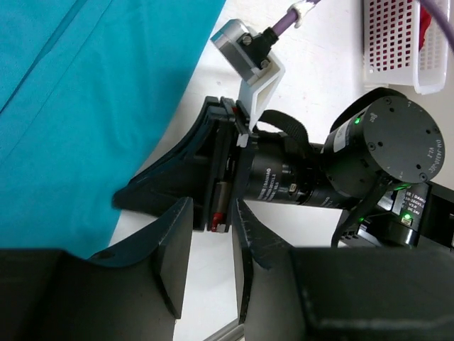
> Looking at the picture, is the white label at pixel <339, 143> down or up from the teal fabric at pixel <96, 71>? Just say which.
Down.
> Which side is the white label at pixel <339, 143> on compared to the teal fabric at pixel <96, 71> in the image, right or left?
Right.
